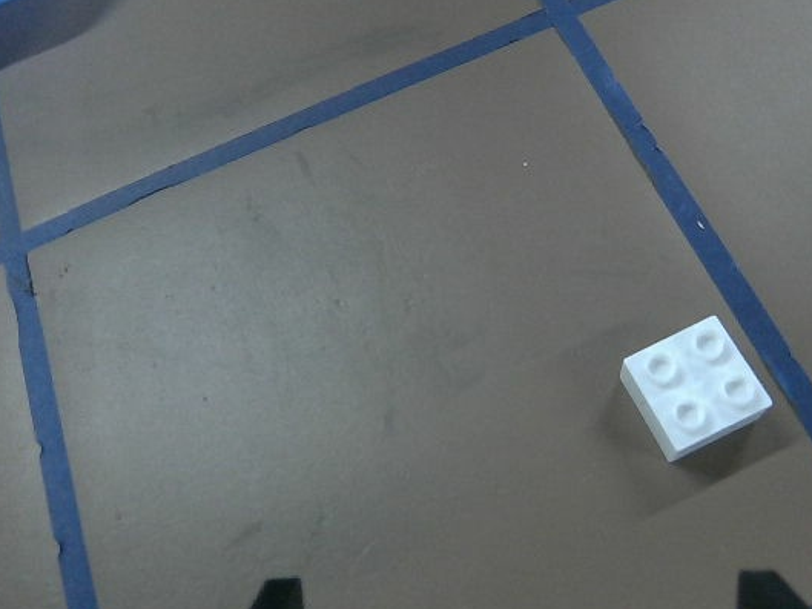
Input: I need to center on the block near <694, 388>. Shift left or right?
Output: Right.
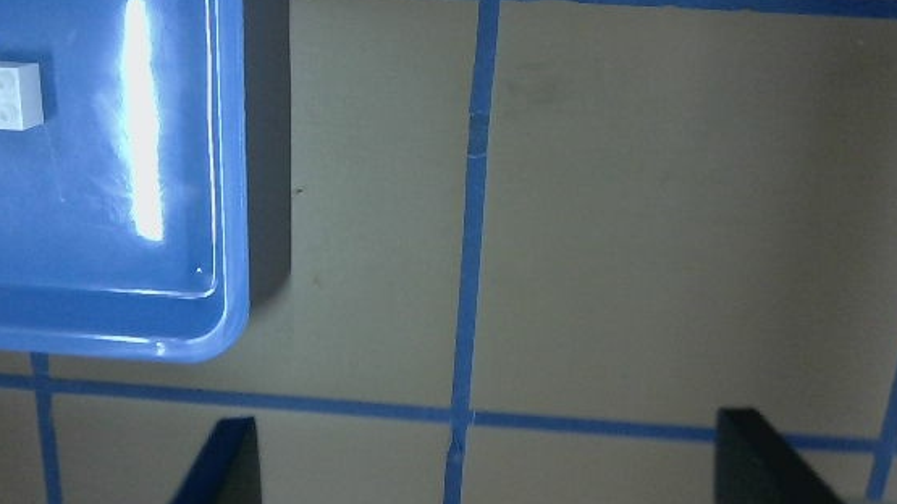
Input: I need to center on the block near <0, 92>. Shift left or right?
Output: Left.
